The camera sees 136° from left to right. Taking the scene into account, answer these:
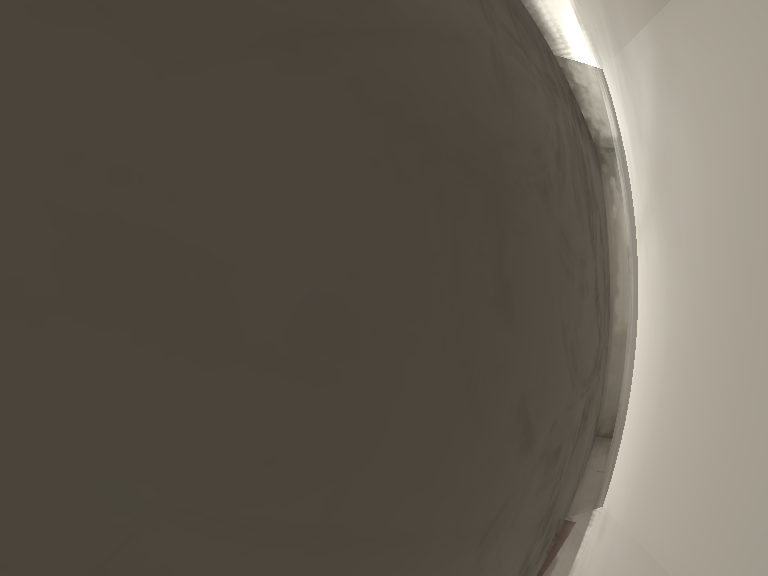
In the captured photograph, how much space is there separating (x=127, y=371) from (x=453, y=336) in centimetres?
24.9

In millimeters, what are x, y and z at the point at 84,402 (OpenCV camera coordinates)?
(-123, 47, 86)

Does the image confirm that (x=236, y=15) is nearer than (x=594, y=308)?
Yes

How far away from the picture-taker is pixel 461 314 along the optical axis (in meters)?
0.295

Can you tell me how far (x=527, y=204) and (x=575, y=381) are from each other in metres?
0.684

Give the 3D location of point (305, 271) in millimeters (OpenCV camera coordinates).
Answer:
(-43, -9, 172)

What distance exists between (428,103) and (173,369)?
28.3 cm

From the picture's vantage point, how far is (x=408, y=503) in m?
0.241

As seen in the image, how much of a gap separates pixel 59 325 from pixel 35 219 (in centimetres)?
4.4

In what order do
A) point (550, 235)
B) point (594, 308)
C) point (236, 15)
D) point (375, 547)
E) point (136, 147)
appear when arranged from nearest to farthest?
point (136, 147) < point (236, 15) < point (375, 547) < point (550, 235) < point (594, 308)

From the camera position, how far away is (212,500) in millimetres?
124

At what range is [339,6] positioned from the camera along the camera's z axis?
181 mm

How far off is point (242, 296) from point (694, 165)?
16.2cm

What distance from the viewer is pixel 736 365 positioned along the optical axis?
0.55 inches

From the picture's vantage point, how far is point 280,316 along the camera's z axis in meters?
0.161

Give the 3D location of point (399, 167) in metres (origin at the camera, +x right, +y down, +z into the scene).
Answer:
(0.012, -0.090, 0.230)

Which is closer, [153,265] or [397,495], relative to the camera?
[153,265]

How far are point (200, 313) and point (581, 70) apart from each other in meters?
1.715

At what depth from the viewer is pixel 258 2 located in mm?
135

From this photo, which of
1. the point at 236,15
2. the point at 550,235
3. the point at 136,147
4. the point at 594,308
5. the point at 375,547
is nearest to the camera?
the point at 136,147

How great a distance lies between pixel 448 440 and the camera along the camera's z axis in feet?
0.933

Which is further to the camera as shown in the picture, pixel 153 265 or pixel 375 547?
pixel 375 547

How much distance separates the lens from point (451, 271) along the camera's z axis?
28.2cm
